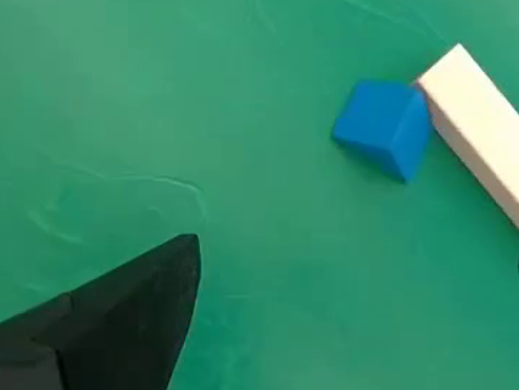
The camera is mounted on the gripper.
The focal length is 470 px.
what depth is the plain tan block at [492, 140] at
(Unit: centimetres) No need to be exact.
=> 20 cm.
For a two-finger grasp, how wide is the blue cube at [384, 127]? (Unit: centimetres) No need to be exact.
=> 4 cm.
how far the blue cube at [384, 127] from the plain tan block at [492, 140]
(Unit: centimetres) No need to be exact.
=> 5 cm.
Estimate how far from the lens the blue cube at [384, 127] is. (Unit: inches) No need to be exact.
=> 7 in.
